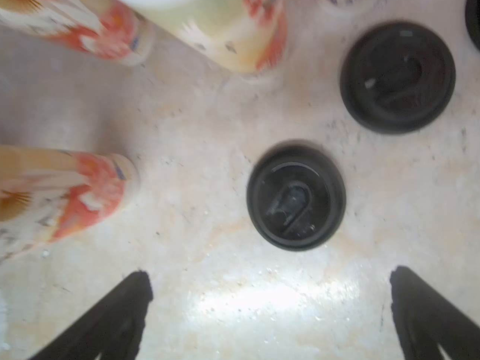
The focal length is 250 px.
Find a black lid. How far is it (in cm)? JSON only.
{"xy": [296, 185], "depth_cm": 21.8}
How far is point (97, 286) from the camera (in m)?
0.273
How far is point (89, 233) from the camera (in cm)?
27.6
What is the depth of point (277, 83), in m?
0.240
